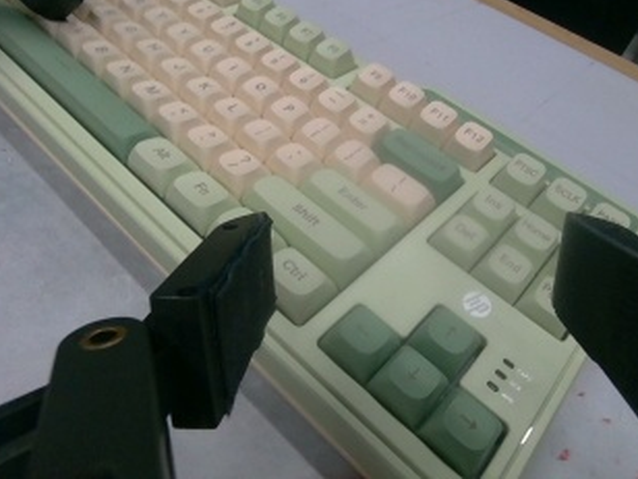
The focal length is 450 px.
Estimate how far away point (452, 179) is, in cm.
18.2
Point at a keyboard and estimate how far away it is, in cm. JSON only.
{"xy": [210, 110], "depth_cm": 18.8}
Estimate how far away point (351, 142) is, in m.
0.19
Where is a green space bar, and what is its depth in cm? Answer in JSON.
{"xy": [83, 96], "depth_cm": 17.8}
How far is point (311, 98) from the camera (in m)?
0.20
